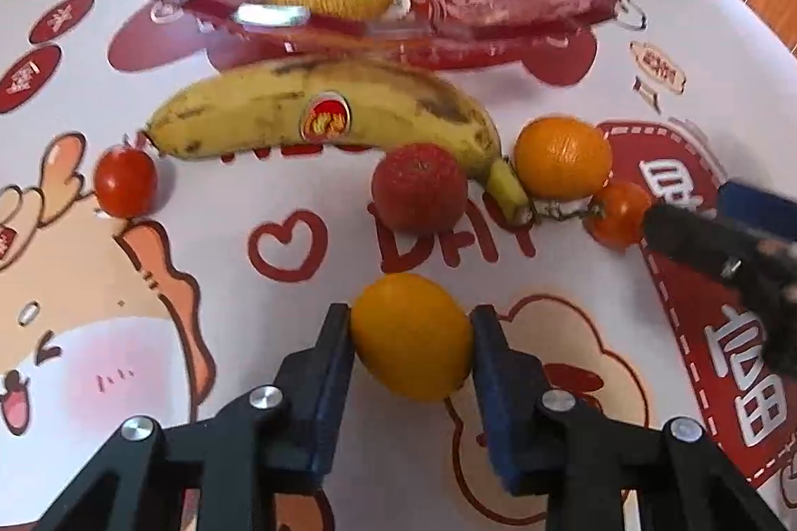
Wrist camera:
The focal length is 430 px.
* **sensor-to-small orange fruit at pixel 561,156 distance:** 156 mm
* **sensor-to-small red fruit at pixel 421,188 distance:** 146 mm
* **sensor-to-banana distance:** 155 mm
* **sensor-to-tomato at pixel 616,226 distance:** 158 mm
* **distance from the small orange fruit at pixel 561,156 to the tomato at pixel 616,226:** 37 mm
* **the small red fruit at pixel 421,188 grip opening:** 33 mm
